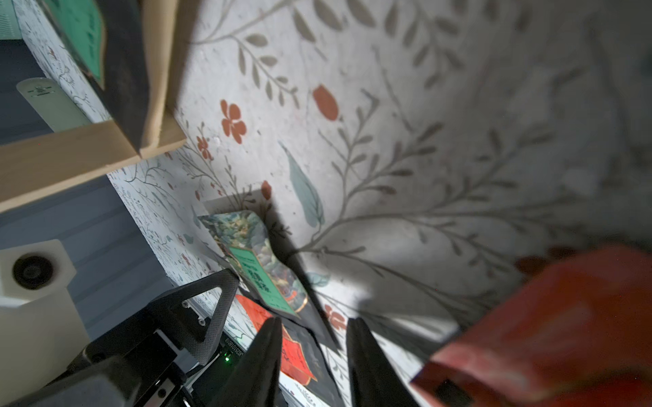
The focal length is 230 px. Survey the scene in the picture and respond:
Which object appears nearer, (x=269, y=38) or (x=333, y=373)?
(x=269, y=38)

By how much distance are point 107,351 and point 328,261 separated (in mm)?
176

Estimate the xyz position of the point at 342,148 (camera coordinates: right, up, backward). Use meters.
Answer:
(0.007, 0.014, -0.066)

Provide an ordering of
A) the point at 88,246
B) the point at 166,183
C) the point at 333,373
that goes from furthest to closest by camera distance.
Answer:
1. the point at 88,246
2. the point at 166,183
3. the point at 333,373

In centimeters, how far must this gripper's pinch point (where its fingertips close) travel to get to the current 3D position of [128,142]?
11.5

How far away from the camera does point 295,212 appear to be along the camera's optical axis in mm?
94

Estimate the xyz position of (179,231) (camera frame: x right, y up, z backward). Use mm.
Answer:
(-144, -32, -241)

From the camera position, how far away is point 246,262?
5.14 inches

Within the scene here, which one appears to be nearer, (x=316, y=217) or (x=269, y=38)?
(x=269, y=38)

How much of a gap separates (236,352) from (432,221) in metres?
0.370

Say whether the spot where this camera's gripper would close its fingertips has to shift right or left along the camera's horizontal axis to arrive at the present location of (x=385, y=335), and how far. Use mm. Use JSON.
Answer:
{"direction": "right", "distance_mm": 27}

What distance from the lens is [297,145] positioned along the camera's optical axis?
0.251 feet

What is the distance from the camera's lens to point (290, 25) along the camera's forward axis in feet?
0.194

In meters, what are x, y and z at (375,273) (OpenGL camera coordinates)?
(0.021, -0.024, -0.080)

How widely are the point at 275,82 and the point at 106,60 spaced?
0.184 feet

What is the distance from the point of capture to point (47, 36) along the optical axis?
222 millimetres

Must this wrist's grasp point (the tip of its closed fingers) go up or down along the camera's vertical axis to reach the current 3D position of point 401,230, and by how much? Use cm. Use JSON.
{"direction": "up", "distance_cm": 4.2}

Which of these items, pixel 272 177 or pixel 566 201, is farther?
pixel 272 177

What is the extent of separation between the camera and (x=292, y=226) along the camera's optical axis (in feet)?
0.329

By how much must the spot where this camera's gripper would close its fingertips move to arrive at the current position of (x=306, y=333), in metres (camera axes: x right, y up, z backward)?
(-0.006, -0.024, -0.042)

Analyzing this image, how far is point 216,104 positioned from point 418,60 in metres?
0.080

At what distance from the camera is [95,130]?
102mm

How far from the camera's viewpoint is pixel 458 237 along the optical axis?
56mm

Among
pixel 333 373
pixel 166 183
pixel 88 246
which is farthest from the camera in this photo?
pixel 88 246

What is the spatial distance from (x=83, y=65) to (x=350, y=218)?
0.377 ft

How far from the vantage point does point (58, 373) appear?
141 mm

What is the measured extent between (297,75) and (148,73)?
0.041m
